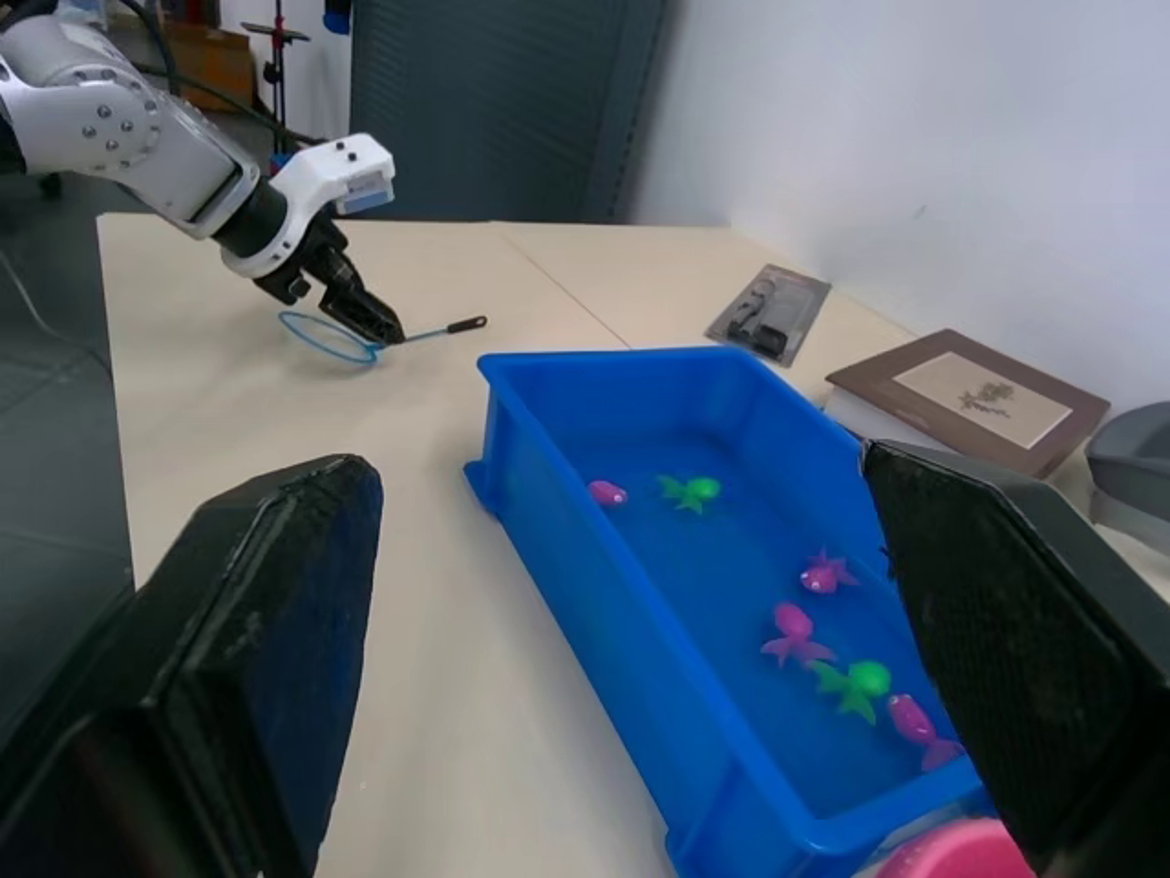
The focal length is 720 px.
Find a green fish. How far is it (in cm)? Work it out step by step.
Position in the image: (867, 681)
Edge pixels: (808, 669), (881, 696)
Apparent size = √((881 − 808)² + (696 − 669)²) = 78 px
Physical size ≈ 3.5 cm
Distance from the camera = focal length × physical size / apparent size = 720 × 3.5 / 78 = 32.3 cm
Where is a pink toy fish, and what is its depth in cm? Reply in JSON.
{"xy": [794, 622], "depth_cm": 36.1}
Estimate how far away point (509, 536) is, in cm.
38.5
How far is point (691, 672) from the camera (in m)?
0.25
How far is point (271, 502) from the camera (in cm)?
7.3
